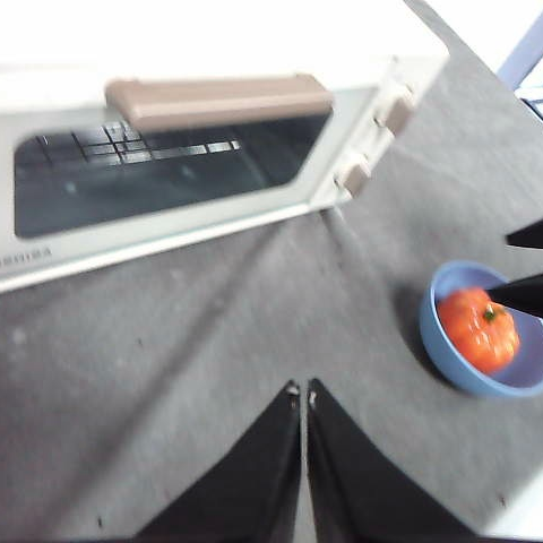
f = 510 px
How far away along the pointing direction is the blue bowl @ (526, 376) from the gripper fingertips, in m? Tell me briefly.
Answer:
Depth-wise, along the approach, the blue bowl @ (526, 376) lies in front of the fingers by 0.299m.
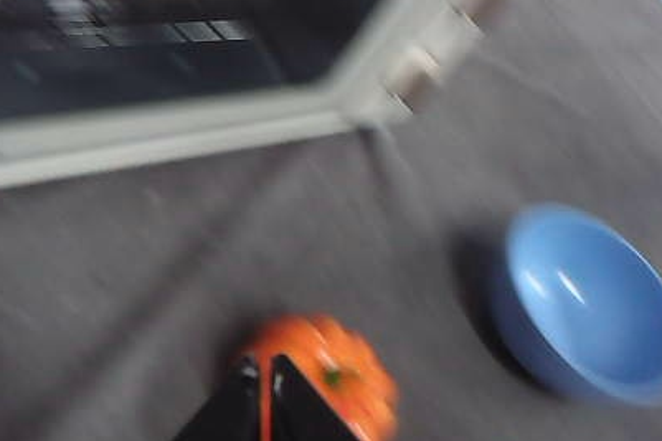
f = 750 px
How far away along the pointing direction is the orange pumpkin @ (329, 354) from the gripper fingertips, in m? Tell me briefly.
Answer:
Depth-wise, along the approach, the orange pumpkin @ (329, 354) lies in front of the fingers by 0.213m.
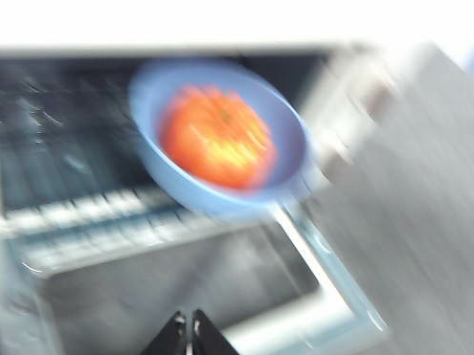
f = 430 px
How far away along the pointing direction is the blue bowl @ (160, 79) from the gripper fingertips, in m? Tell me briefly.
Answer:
Depth-wise, along the approach, the blue bowl @ (160, 79) lies in front of the fingers by 0.250m.
